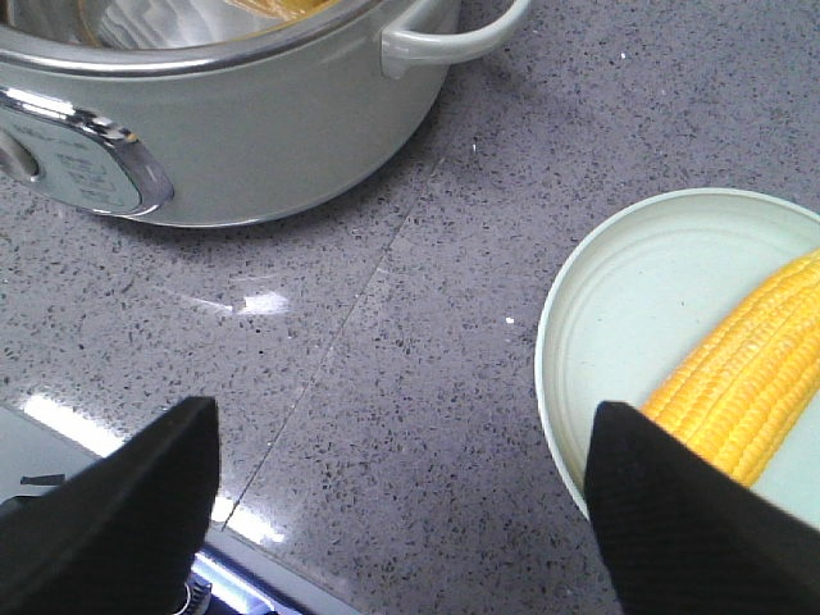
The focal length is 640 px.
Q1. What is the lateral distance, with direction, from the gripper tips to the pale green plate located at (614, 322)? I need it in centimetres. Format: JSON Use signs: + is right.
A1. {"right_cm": 10.4}

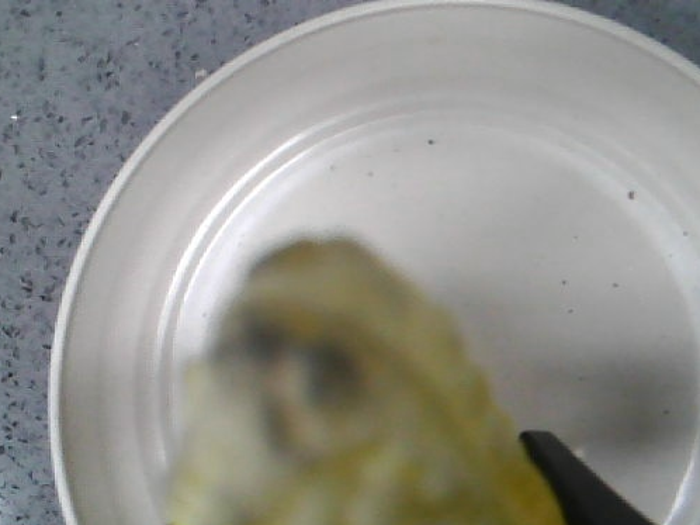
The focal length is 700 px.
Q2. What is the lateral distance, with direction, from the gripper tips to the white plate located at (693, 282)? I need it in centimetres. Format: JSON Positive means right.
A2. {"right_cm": 7.8}

